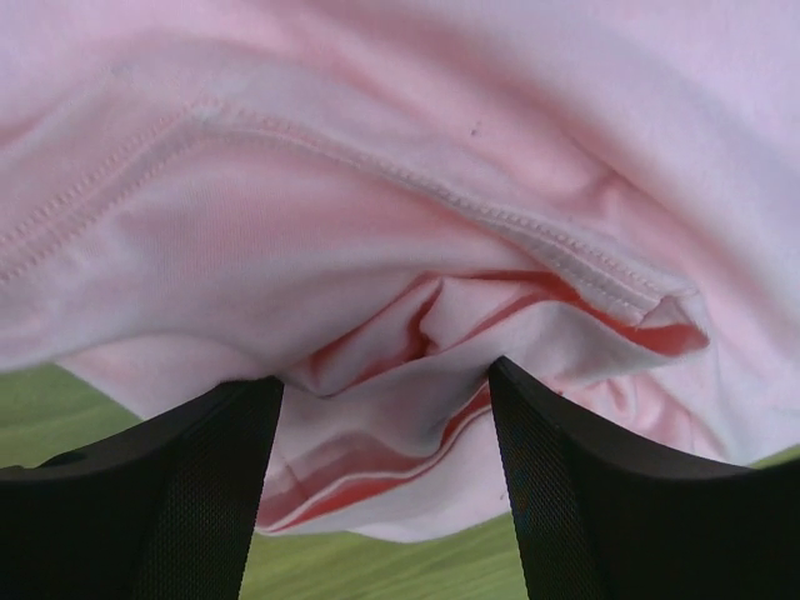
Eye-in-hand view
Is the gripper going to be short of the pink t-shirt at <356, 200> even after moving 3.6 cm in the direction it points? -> nope
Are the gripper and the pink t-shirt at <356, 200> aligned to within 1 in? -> nope
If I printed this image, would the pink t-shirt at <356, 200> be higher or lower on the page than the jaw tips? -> higher
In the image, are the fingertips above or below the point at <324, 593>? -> above
